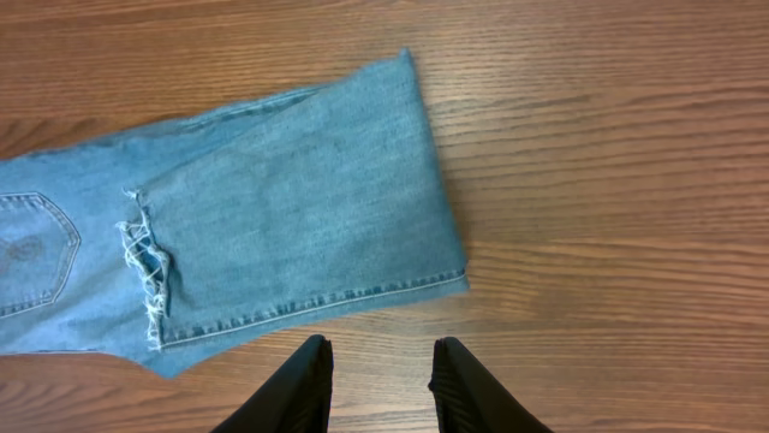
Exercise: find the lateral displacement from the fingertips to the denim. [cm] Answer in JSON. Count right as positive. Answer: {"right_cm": -12.6}
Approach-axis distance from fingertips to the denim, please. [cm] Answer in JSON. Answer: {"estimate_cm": 24.2}
